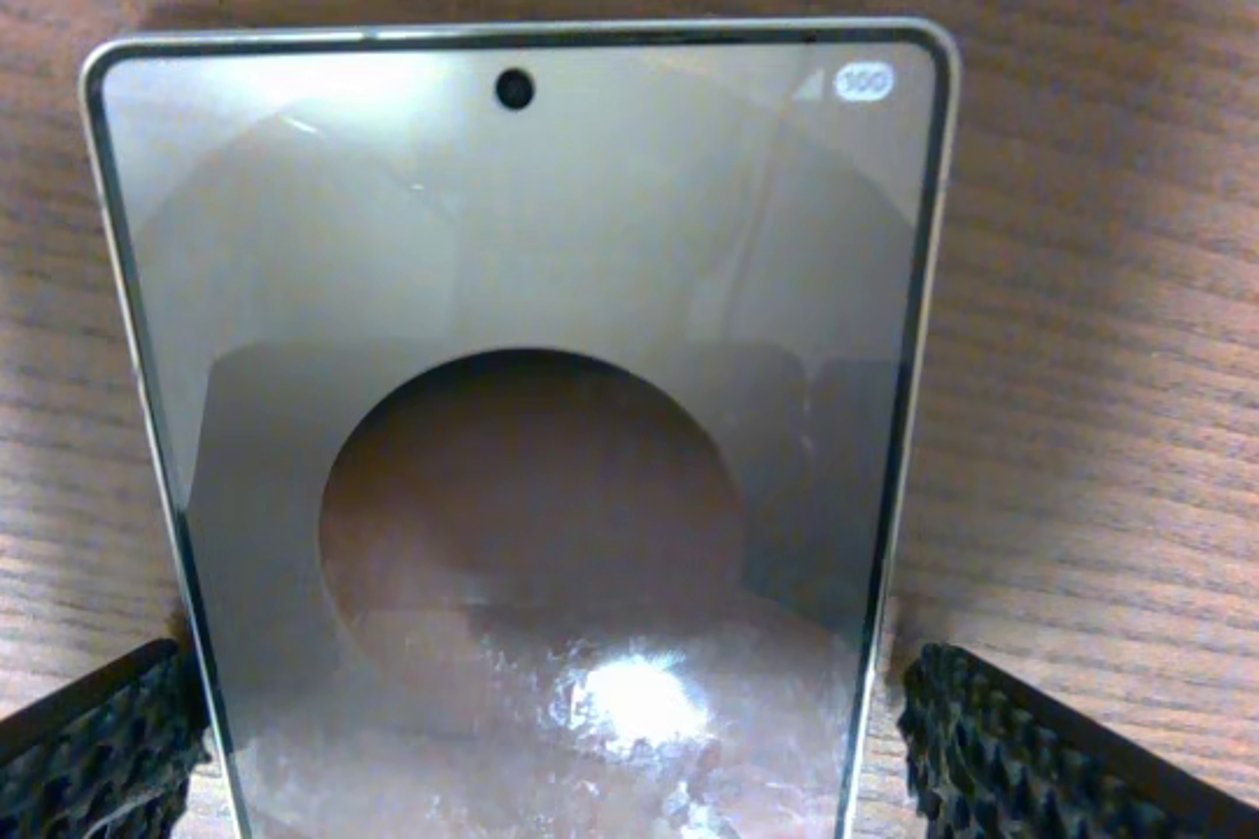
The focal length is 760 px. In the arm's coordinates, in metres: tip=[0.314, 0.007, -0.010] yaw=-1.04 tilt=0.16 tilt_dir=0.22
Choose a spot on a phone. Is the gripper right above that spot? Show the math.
Phone: pixel (521, 255)
Where the gripper would land: (553, 688)
Gap right in the image ≈ -0.004 m
Gap up in the image ≈ 0.053 m
Image right, in the arm's axes = (cos(yaw), sin(yaw)) = (cos(-1.04), sin(-1.04)) = (0.506, -0.862)
Image up, in the arm's axes = (-sin(yaw), cos(yaw)) = (0.862, 0.506)
Move = gap right * image right + gap up * image up = -0.004 * (0.506, -0.862) + 0.053 * (0.862, 0.506) = (0.044, 0.030) m
New position = tip + move = (0.314, 0.007) + (0.044, 0.030) = (0.358, 0.037) m
Length of the move = sqrt(0.044^2 + 0.030^2) = 0.053 m
Lined up (within 0.02 m)? 0.053 >= 0.02, so no
